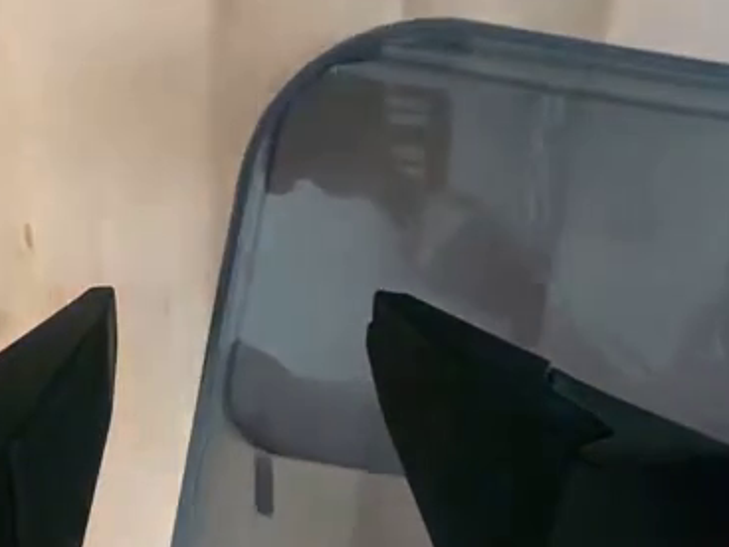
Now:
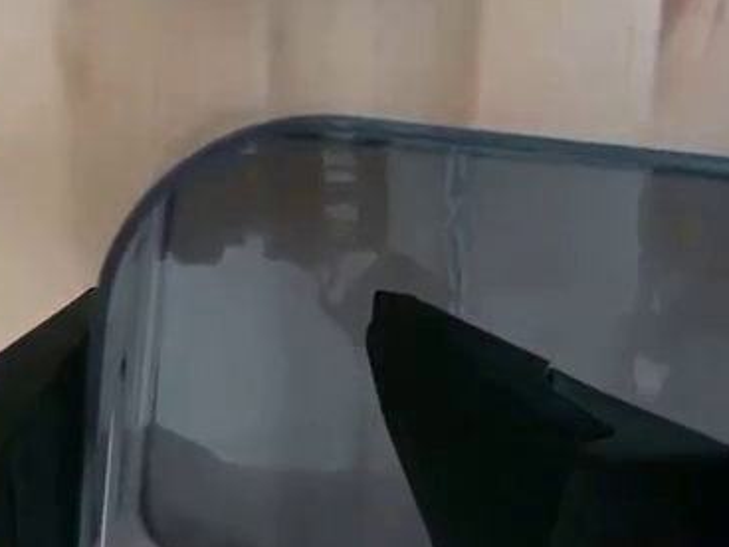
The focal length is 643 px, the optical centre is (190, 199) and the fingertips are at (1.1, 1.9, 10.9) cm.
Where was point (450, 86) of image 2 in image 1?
[584, 18]
